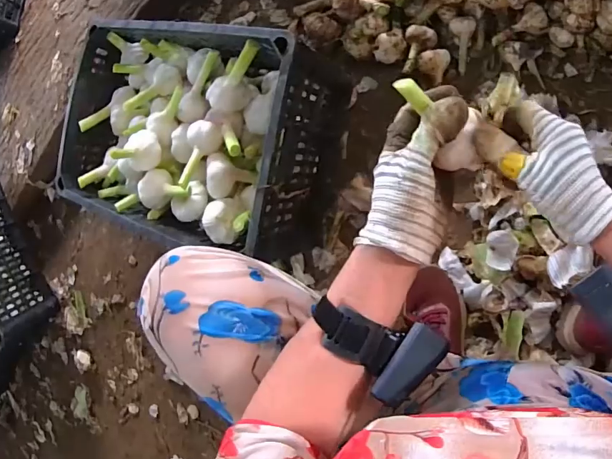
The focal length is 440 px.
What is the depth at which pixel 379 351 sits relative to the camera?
1.077 feet

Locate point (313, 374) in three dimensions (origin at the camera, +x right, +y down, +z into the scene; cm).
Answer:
(0.2, 10.8, 31.8)

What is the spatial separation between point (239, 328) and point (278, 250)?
269 millimetres

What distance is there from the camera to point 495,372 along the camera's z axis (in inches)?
12.98

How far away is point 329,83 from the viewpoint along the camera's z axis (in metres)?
0.598

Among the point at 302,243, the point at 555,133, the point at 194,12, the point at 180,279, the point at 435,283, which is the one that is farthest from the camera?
the point at 194,12

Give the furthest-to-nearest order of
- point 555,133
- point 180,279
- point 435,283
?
1. point 435,283
2. point 180,279
3. point 555,133

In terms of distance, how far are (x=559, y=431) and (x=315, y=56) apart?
49.5 cm

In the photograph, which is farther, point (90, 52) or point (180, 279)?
point (90, 52)

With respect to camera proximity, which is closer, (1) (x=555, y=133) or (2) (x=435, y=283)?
(1) (x=555, y=133)

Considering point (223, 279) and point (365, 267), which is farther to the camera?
point (223, 279)

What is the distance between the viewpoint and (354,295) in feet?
1.069

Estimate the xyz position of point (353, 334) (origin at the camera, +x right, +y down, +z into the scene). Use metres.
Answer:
(0.033, 0.077, 0.314)

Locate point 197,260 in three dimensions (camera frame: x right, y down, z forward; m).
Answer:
(-0.098, 0.028, 0.385)

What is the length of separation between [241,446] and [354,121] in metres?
0.538

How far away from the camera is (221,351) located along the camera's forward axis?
0.360 metres

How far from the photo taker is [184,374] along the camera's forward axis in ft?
1.223

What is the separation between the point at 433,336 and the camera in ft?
1.036

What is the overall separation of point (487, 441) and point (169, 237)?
473mm

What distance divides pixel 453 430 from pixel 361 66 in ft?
1.989

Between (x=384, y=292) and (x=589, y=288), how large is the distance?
15.1 centimetres

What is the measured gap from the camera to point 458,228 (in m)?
0.630

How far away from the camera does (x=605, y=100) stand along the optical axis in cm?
52.3
